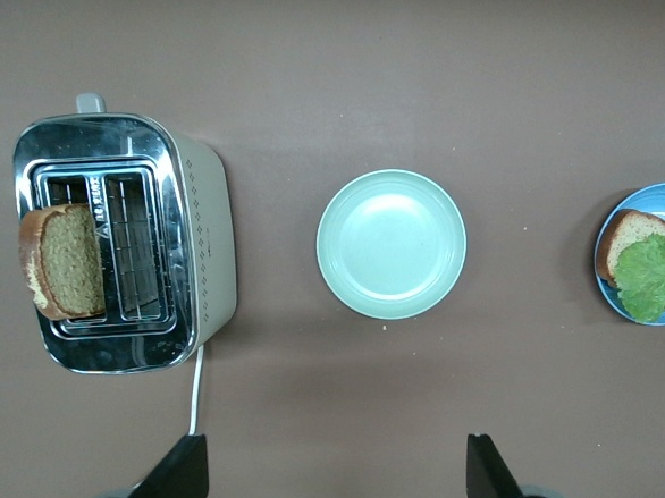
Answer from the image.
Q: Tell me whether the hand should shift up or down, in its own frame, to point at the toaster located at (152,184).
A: Up
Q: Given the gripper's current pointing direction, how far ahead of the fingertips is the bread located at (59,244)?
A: Approximately 22.7 centimeters
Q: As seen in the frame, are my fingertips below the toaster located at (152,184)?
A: Yes
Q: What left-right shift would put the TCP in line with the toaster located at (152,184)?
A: 18.8 centimeters to the left
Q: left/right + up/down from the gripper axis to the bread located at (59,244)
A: 26.1 centimeters to the left, then 7.1 centimeters up
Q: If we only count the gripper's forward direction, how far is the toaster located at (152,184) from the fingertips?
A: Approximately 25.2 centimeters
